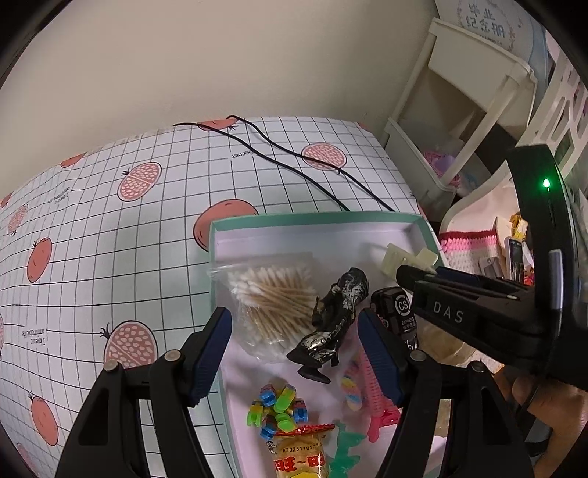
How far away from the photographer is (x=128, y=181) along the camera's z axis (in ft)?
0.75

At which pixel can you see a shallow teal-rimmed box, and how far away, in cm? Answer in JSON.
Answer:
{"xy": [315, 218], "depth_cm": 20.9}

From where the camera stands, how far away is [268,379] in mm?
160

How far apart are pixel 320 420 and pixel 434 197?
14.69 inches

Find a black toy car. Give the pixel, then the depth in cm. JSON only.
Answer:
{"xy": [397, 313], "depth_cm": 17.1}

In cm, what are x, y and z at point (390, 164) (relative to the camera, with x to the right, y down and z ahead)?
(15.7, -14.2, 32.0)

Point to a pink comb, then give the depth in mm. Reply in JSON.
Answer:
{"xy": [374, 396], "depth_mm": 136}

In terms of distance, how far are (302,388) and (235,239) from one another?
0.15m

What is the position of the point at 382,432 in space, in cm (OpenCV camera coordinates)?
(8.1, 16.3, 14.5)

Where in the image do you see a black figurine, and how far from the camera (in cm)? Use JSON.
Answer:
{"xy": [334, 316], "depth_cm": 15.5}

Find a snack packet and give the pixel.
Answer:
(300, 452)

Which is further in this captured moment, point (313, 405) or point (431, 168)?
point (431, 168)

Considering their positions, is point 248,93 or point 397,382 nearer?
point 397,382

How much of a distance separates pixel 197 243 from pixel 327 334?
0.484 ft

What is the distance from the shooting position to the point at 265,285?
0.531 ft

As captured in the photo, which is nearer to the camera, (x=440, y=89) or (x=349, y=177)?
(x=349, y=177)

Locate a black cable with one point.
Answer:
(284, 149)

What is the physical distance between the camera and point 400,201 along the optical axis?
0.924 feet

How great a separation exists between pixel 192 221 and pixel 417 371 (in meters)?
0.23

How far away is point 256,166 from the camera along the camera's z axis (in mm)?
267

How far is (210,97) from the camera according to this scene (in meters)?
0.30

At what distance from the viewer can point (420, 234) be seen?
23.1 centimetres

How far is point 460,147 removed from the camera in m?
0.46
